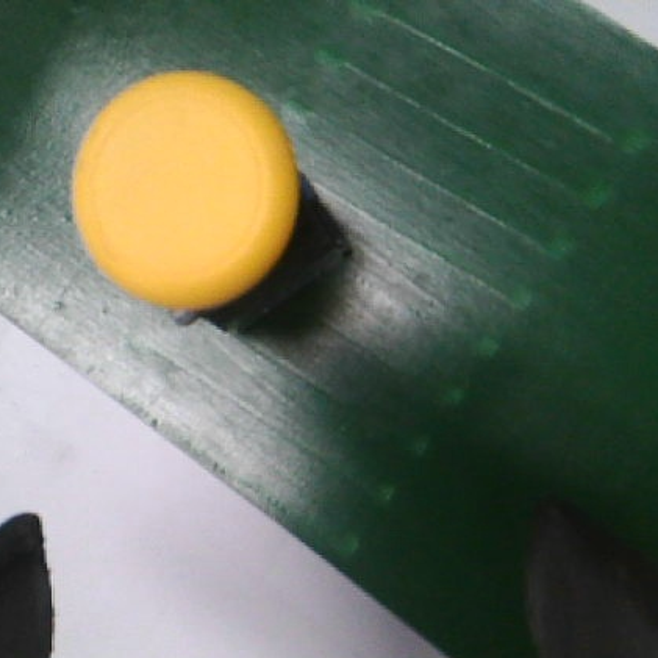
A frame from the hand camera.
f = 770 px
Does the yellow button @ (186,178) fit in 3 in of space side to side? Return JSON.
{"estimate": true}
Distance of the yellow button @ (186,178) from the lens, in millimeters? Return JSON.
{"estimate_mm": 99}
